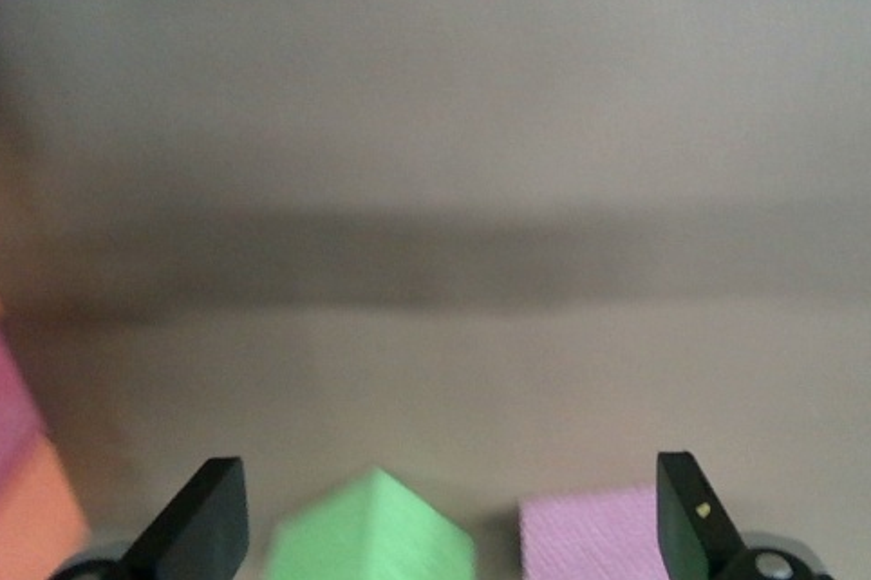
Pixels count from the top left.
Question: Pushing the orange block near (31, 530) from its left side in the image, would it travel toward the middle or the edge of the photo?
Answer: The middle

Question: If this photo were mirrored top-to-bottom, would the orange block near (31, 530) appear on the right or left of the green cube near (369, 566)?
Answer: Left

